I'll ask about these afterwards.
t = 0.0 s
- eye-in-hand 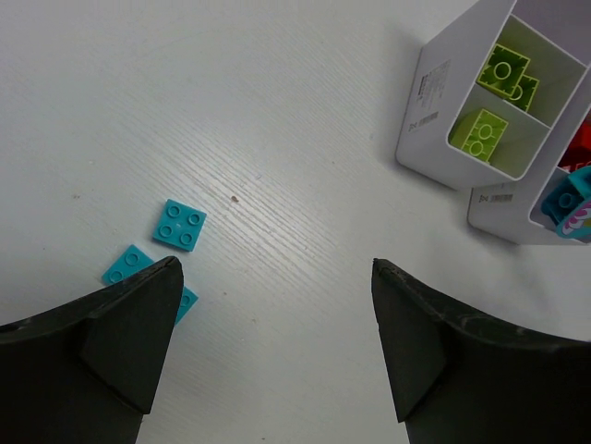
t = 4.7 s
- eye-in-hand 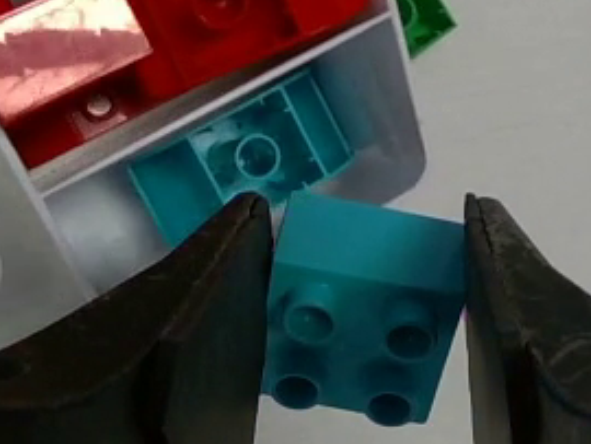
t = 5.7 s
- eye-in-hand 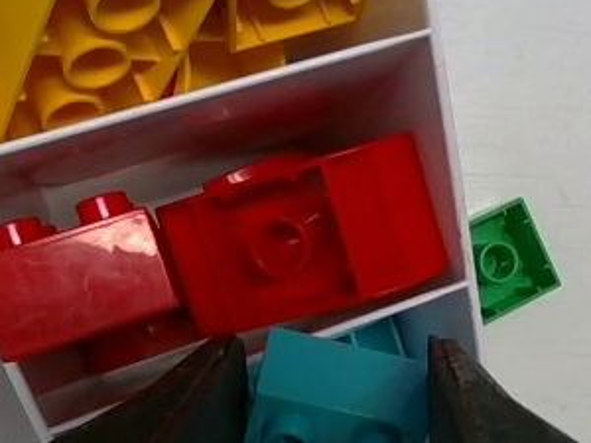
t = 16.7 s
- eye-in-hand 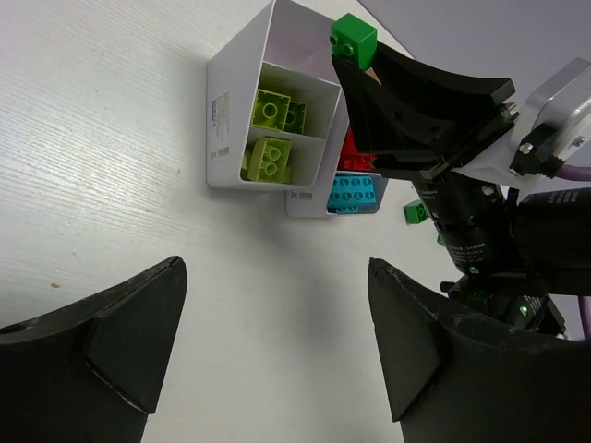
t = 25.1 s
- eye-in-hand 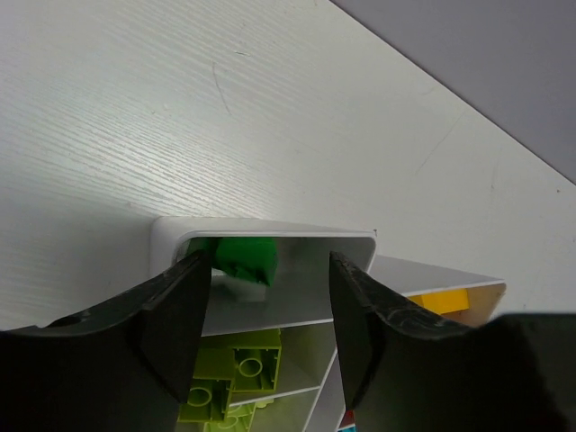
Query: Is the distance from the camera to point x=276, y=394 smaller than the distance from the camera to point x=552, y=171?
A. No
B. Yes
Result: B.
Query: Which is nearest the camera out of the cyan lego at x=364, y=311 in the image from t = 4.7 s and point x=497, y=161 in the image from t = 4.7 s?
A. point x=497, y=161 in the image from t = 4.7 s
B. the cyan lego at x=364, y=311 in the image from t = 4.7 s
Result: B.
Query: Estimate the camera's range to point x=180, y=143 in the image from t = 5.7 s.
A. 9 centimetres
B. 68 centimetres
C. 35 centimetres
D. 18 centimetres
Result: D.
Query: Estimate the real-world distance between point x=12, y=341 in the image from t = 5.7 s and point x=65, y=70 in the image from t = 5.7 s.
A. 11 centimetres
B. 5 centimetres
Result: B.
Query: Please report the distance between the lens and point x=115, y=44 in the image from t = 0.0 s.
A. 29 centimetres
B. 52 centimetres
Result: A.
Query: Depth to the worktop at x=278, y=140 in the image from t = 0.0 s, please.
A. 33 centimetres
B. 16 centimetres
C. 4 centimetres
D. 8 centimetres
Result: A.
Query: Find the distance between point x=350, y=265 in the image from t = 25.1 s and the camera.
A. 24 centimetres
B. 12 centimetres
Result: B.
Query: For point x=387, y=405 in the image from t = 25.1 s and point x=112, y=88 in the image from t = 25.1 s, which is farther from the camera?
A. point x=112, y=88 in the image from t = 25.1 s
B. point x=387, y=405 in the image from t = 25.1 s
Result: A.
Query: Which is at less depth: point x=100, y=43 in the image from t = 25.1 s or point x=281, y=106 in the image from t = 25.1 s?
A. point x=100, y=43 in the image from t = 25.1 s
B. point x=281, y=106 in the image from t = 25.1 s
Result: A.
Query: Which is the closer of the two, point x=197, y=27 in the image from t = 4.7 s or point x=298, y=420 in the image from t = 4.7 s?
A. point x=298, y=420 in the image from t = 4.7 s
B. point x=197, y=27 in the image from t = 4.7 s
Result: B.
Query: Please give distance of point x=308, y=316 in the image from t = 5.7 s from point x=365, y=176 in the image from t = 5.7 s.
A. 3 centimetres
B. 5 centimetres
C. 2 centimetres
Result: A.
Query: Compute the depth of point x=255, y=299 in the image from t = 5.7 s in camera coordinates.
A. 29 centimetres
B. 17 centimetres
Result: B.
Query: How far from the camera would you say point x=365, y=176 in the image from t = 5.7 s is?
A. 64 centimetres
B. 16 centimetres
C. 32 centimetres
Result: B.
